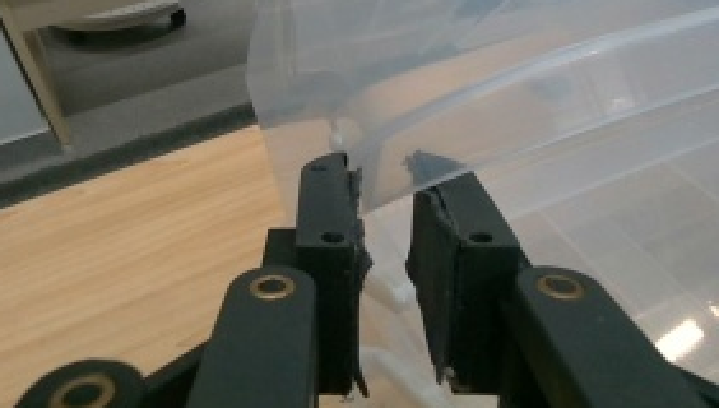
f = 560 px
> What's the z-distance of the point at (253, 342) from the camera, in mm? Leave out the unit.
62
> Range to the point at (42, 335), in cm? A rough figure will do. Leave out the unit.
34
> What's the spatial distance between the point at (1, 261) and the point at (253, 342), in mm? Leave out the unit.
396
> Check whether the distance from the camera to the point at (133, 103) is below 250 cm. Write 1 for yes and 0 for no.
1
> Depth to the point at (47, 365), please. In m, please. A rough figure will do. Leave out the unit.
0.32
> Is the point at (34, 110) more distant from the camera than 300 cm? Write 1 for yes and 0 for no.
0
